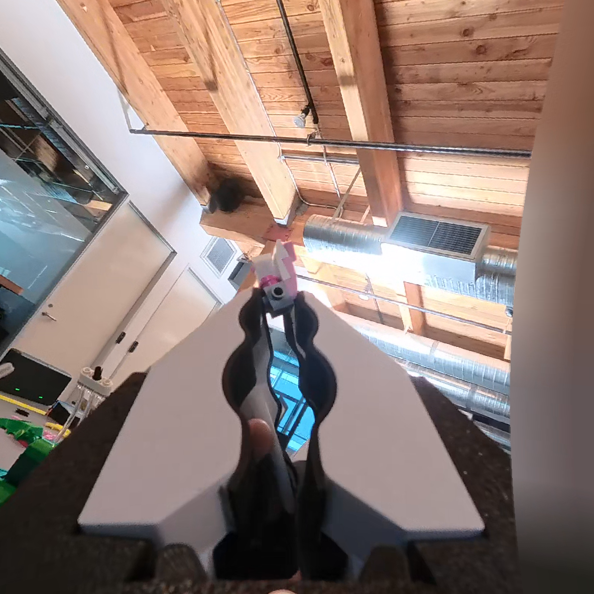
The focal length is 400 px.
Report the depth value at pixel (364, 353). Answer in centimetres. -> I'd say 10.2 centimetres.
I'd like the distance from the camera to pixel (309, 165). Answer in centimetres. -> I'd say 426.6 centimetres.
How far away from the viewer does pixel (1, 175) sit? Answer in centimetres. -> Estimated at 346.3 centimetres.
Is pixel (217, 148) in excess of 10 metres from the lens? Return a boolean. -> False
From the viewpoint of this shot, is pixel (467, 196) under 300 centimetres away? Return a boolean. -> False
